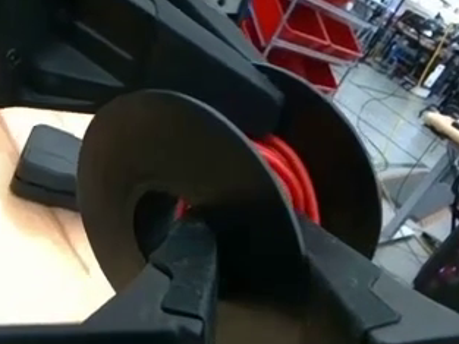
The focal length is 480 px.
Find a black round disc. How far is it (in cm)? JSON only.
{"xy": [316, 129], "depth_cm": 11.1}
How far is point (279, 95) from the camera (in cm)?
11.0
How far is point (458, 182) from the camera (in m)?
2.333
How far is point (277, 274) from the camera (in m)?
0.087
